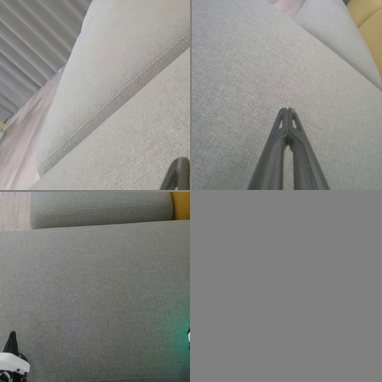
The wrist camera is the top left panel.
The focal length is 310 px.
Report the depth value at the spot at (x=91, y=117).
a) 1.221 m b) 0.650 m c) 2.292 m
b)
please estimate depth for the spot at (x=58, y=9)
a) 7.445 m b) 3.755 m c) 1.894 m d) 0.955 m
b)
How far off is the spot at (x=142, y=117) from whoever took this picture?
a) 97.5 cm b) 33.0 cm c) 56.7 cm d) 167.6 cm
b)
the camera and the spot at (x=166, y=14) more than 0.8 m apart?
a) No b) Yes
a)
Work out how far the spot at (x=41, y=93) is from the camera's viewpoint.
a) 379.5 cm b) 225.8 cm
a)
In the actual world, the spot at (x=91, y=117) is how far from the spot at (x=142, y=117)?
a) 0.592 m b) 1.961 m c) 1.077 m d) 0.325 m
d)
